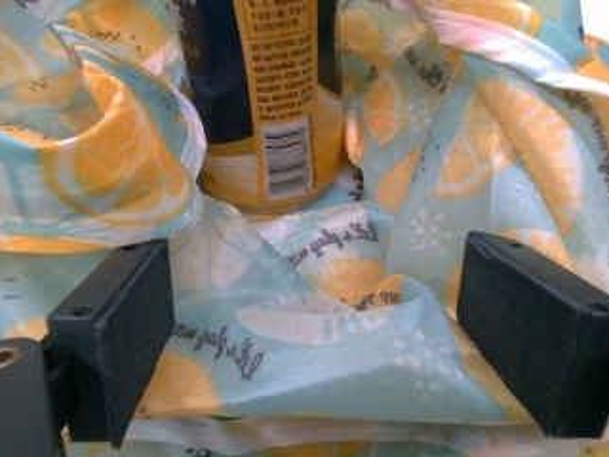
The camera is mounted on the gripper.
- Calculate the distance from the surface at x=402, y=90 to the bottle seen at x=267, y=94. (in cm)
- About 4.6 centimetres
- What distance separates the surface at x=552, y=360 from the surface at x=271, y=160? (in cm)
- About 9.2 centimetres
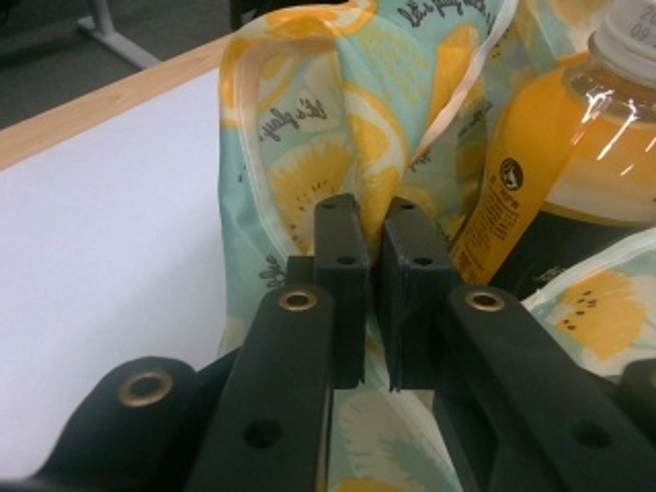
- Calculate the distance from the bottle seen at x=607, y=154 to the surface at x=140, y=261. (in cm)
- About 22.2 centimetres
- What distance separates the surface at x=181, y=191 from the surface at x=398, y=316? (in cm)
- About 22.9 centimetres
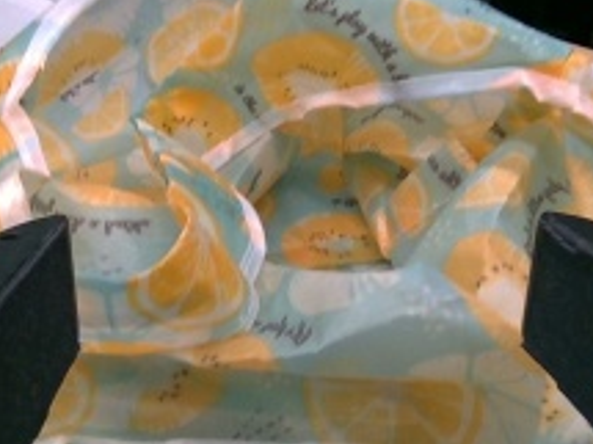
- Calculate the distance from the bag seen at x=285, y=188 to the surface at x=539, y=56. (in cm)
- About 12.7 centimetres
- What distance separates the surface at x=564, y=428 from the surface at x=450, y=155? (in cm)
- About 9.5 centimetres
